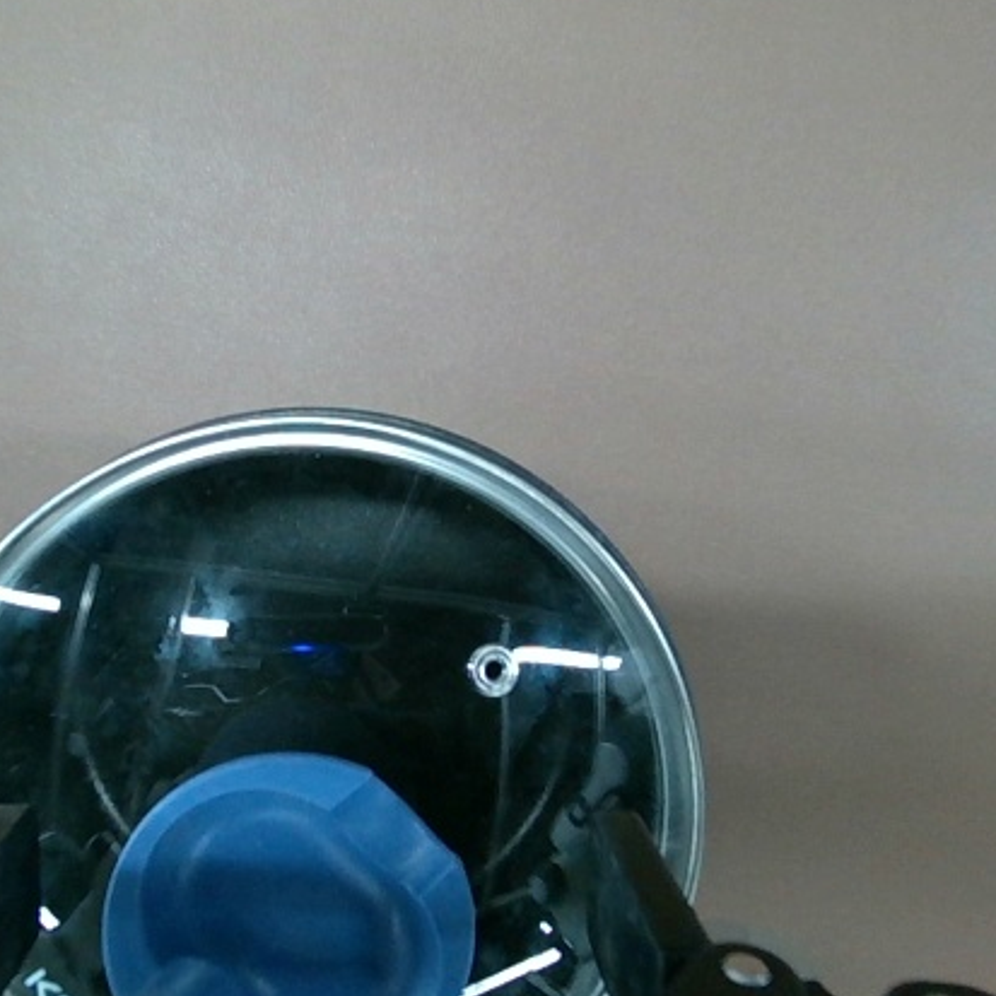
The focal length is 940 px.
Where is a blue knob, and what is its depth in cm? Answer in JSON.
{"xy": [285, 905], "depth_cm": 15.7}
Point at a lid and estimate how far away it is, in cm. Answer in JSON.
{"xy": [334, 584], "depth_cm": 20.9}
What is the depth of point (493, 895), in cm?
21.7
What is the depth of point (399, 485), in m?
0.20
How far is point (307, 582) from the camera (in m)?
0.21
